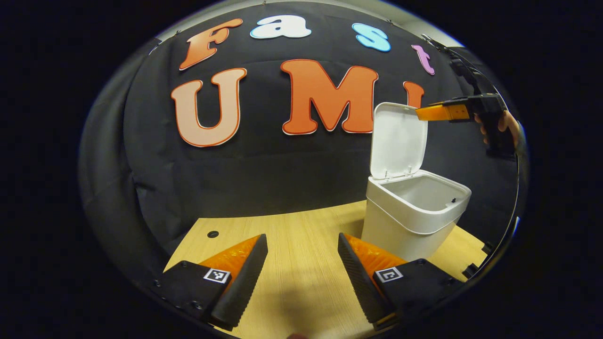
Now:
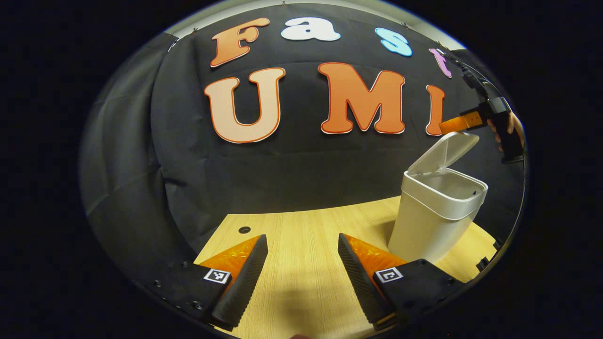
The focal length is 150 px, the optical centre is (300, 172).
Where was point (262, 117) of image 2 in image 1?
[223, 119]
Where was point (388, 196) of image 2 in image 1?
[360, 199]
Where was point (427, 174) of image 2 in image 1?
[397, 178]
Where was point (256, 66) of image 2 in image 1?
[220, 67]
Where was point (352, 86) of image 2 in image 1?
[317, 84]
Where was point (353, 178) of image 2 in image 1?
[320, 180]
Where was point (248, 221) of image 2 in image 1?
[217, 225]
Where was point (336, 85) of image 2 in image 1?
[299, 83]
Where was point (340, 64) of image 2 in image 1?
[306, 60]
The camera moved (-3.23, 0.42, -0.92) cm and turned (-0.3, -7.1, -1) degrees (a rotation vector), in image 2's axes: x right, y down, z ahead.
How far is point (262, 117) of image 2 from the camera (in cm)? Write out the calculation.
In image 1: (223, 119)
Lens distortion: too large to triangulate
Depth ≈ 22.2 cm
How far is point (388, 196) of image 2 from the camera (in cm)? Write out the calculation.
In image 1: (360, 199)
Lens distortion: too large to triangulate
Depth ≈ 31.9 cm
